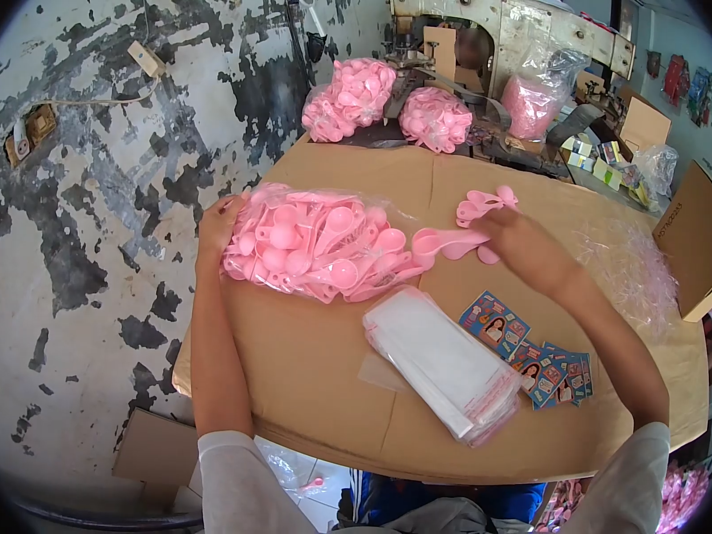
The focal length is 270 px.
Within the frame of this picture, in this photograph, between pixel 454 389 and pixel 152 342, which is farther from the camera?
pixel 152 342

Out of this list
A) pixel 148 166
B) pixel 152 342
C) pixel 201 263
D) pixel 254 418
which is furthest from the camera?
pixel 152 342

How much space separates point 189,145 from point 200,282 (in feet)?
2.273

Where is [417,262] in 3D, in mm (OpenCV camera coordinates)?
(89, -7, 394)

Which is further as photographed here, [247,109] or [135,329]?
[247,109]

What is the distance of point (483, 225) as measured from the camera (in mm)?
304

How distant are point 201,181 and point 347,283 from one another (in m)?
0.830

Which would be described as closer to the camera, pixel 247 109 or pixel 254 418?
pixel 254 418

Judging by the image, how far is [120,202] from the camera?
55.2 centimetres

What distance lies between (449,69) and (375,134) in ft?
1.225

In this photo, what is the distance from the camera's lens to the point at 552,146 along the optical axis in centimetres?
48.5

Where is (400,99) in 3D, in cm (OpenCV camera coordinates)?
(11.6, -43.1, 60.2)

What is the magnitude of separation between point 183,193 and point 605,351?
3.675 feet

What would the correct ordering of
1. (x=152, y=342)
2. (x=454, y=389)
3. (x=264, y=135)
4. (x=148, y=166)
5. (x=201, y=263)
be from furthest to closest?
(x=264, y=135) > (x=152, y=342) > (x=148, y=166) > (x=201, y=263) > (x=454, y=389)

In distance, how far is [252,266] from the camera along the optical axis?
0.376 meters

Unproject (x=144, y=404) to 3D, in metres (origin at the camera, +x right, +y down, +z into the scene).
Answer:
(-0.778, 0.512, 0.681)

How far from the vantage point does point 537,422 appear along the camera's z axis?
0.239 metres

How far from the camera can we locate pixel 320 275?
1.106 ft

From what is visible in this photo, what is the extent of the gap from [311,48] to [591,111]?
4.523 ft

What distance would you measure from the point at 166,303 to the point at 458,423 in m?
0.958

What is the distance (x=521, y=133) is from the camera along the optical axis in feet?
1.883

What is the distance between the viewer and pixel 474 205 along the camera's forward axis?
0.432m

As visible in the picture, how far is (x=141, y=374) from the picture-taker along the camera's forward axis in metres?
0.686
